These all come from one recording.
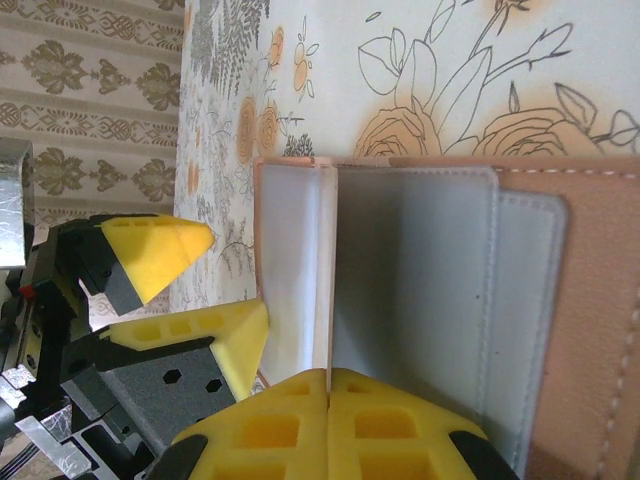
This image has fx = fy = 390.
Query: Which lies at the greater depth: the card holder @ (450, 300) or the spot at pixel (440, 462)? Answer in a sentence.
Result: Of the card holder @ (450, 300) and the spot at pixel (440, 462), the more distant from the viewpoint is the card holder @ (450, 300).
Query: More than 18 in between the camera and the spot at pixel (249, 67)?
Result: No
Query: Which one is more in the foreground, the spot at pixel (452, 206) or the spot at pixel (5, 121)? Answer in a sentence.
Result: Between the spot at pixel (452, 206) and the spot at pixel (5, 121), the lens is nearest to the spot at pixel (452, 206).
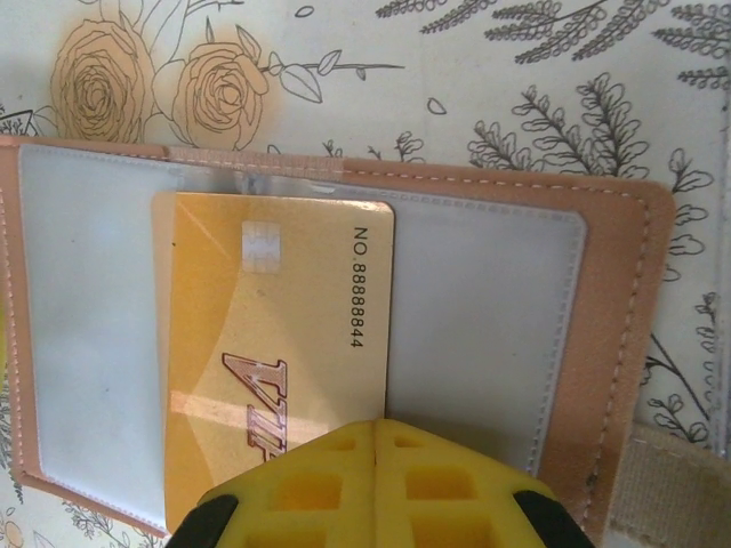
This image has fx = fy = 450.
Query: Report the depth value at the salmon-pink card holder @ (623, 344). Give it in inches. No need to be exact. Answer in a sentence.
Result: Relative to the camera, the salmon-pink card holder @ (623, 344) sits at a depth of 3 in.
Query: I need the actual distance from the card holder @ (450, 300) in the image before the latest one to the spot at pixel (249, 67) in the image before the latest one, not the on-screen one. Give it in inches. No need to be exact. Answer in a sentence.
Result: The segment joining the card holder @ (450, 300) in the image before the latest one and the spot at pixel (249, 67) in the image before the latest one has a length of 8 in.
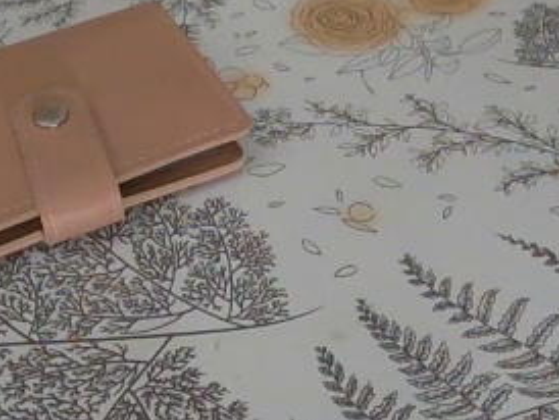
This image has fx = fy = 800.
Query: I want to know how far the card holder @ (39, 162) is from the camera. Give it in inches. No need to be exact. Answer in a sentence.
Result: The camera is separated from the card holder @ (39, 162) by 8 in.
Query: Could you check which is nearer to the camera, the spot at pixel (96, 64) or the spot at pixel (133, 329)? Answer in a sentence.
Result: In the comparison between the spot at pixel (96, 64) and the spot at pixel (133, 329), the closer to the camera is the spot at pixel (133, 329).
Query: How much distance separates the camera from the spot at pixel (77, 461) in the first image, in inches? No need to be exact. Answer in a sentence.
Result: Measured from the camera, the spot at pixel (77, 461) in the first image is 6 in away.
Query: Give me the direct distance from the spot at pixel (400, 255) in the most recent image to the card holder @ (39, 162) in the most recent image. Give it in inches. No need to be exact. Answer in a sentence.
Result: The actual distance between the spot at pixel (400, 255) in the most recent image and the card holder @ (39, 162) in the most recent image is close to 4 in.
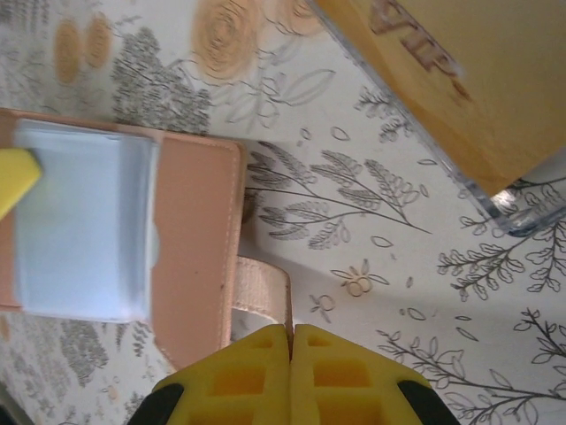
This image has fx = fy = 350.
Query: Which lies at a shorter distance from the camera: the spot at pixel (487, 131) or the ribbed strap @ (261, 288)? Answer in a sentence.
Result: Looking at the spot at pixel (487, 131) and the ribbed strap @ (261, 288), what sits nearer the lens is the spot at pixel (487, 131).
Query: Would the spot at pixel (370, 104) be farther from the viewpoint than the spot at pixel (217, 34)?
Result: No
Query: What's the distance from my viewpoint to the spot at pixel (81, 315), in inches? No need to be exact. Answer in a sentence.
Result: The z-distance from the camera to the spot at pixel (81, 315) is 7 in.
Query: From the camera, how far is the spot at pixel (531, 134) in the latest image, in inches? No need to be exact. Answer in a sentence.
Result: Measured from the camera, the spot at pixel (531, 134) in the latest image is 3 in away.
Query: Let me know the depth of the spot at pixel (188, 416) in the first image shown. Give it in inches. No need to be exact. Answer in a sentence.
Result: From the lens, the spot at pixel (188, 416) in the first image shown is about 6 in away.
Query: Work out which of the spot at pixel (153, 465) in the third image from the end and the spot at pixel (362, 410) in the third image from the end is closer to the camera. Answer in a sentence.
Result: Of the spot at pixel (153, 465) in the third image from the end and the spot at pixel (362, 410) in the third image from the end, the camera is closer to the spot at pixel (362, 410) in the third image from the end.
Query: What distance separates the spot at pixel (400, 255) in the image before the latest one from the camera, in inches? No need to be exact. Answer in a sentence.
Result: The range from the camera to the spot at pixel (400, 255) in the image before the latest one is 9 in.
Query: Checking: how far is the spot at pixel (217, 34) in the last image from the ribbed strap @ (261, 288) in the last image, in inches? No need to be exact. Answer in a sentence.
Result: The distance separating the spot at pixel (217, 34) in the last image and the ribbed strap @ (261, 288) in the last image is roughly 4 in.
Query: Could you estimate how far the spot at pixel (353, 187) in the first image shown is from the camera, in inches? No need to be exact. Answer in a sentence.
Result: The range from the camera to the spot at pixel (353, 187) in the first image shown is 4 in.
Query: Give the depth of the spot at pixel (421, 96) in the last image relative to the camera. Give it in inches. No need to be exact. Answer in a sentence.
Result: The range from the camera to the spot at pixel (421, 96) in the last image is 4 in.
